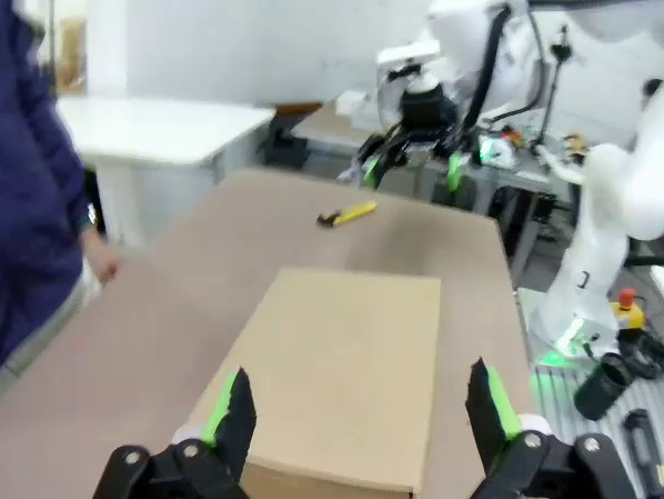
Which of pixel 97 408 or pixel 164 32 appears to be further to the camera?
pixel 164 32

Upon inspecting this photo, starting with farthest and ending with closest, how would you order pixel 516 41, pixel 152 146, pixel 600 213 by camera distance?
pixel 516 41
pixel 152 146
pixel 600 213

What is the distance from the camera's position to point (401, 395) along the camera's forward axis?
30.1 centimetres

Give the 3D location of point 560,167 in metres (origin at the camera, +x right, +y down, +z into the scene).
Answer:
(1.041, -0.379, 1.606)

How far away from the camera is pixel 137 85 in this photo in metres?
1.59

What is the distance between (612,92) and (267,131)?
9.390 feet

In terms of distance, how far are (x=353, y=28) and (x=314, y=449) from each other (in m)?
3.09

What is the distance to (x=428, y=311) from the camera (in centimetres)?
38.3

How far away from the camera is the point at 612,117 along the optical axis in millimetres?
2610

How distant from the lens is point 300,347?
0.35 m

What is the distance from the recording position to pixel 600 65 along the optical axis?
2.44 metres

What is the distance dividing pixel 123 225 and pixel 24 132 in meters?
1.72

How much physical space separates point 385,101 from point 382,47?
2.66 m

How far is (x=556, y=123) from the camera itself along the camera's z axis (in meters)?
2.76

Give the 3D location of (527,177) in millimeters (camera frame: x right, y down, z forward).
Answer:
(847, -315, 1580)

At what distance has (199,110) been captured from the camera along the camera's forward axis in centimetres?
131.3

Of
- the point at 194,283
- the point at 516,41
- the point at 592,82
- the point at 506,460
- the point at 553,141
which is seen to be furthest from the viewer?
the point at 592,82

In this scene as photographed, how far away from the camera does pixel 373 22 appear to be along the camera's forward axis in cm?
269.2

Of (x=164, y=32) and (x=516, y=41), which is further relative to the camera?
(x=164, y=32)

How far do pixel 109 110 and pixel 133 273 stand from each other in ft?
3.56

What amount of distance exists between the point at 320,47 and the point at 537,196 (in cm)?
207.7

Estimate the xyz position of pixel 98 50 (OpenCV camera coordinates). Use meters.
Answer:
(-1.036, -0.884, 1.413)
